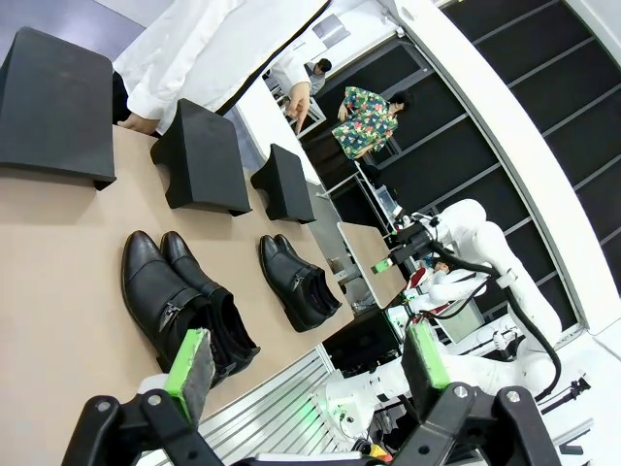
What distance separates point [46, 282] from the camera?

about 0.37 metres

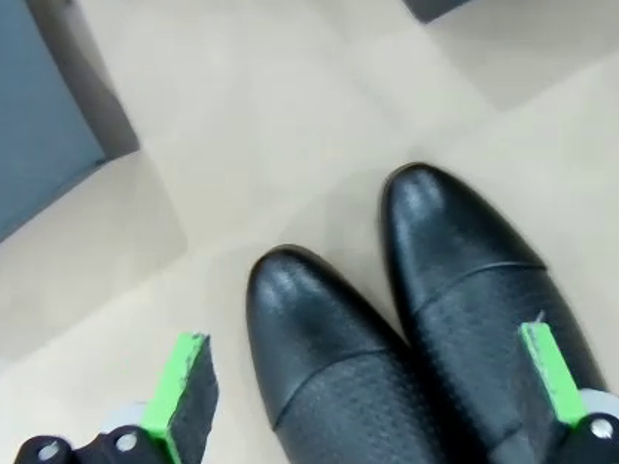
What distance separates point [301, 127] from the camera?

about 0.30 metres

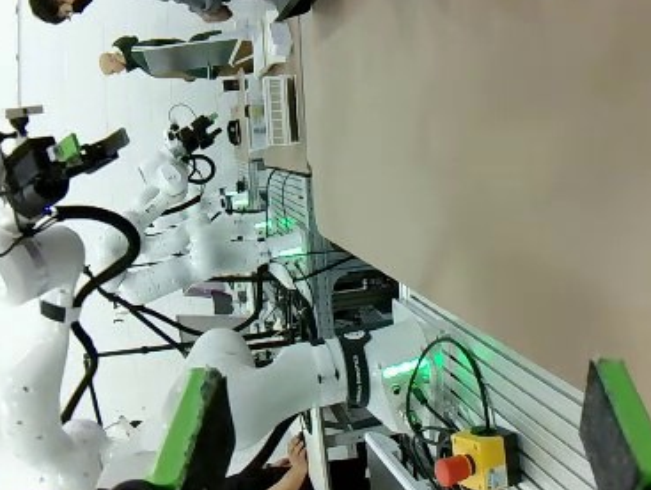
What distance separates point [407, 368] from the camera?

about 1.03 metres

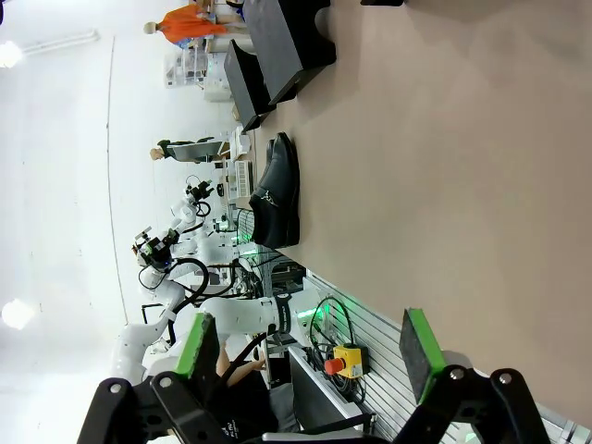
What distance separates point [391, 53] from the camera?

about 0.36 metres

